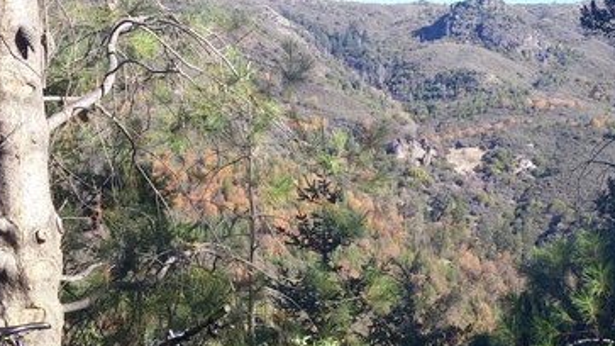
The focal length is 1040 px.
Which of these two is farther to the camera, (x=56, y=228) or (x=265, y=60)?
(x=265, y=60)

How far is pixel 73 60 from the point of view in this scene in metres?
7.18

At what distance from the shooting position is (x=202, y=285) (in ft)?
24.8

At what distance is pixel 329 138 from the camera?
10819 millimetres

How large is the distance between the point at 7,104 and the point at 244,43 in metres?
2.55

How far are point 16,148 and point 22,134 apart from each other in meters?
0.08

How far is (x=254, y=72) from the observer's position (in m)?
7.22

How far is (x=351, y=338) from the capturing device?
16.6m

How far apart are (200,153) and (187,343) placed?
1.40 metres

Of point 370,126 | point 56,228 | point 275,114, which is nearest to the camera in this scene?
point 56,228

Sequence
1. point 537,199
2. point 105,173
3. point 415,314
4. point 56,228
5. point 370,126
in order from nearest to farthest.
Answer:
point 56,228 → point 105,173 → point 370,126 → point 415,314 → point 537,199

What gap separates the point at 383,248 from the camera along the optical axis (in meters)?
23.9

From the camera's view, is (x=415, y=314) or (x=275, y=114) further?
(x=415, y=314)

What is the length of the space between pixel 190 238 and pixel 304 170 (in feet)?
6.85

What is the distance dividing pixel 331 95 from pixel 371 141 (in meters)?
53.9

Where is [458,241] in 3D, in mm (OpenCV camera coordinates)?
(7480, 3405, 51374)

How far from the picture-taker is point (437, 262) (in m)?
39.1

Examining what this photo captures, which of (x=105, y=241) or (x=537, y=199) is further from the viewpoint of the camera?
(x=537, y=199)

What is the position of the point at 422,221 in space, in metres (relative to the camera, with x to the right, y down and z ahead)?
(5.59, 2.34, 50.39)

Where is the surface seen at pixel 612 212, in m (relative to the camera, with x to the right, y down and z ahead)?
(7.28, 0.94, 24.35)

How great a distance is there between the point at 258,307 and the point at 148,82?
6.41 ft

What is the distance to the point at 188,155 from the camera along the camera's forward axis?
822 cm

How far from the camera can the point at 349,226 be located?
61.9 ft
